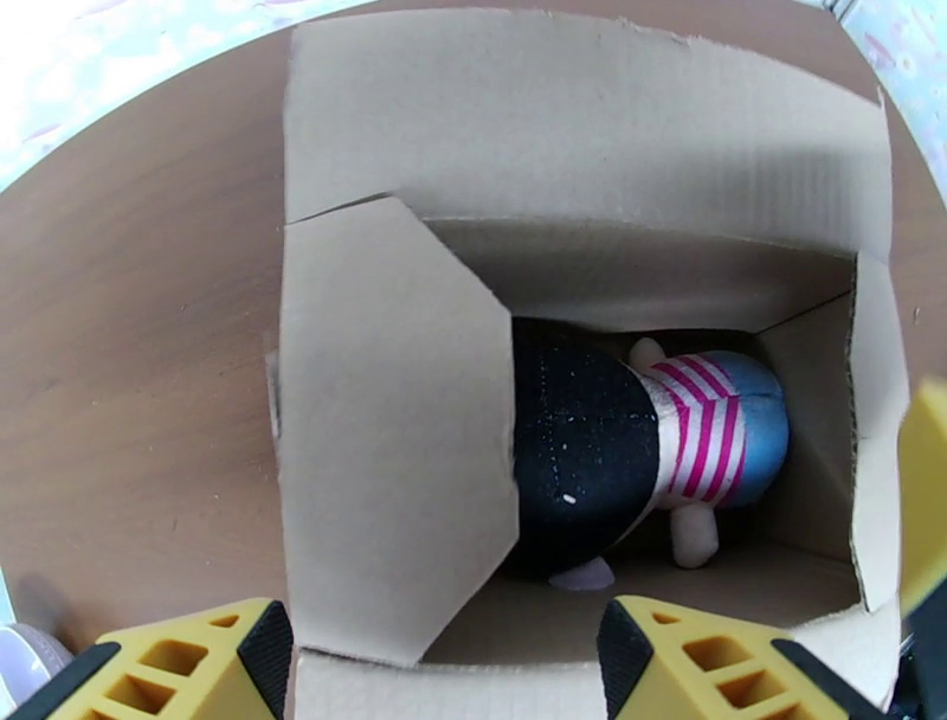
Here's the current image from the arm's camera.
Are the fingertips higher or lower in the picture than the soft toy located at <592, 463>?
Lower.
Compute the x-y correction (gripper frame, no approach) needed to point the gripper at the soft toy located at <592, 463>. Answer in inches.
Right by 2.2 in; down by 1.5 in.
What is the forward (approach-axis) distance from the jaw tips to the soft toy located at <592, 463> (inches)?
3.9 in.
